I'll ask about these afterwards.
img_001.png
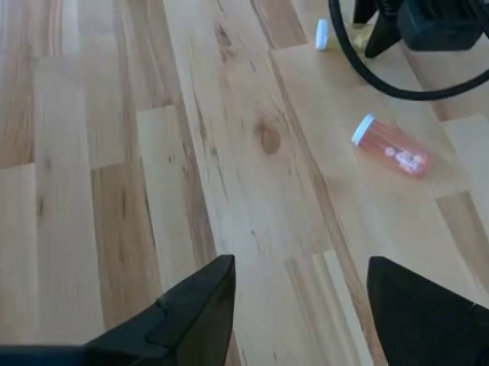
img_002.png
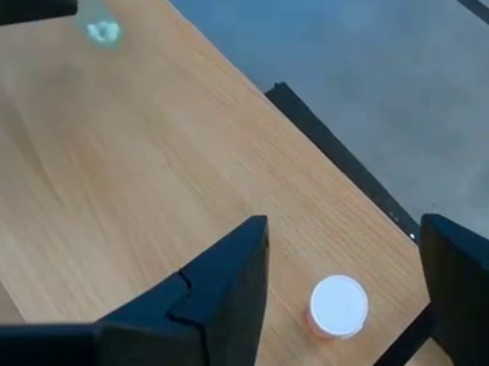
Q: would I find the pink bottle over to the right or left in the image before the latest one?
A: right
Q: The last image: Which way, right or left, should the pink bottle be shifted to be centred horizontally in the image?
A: left
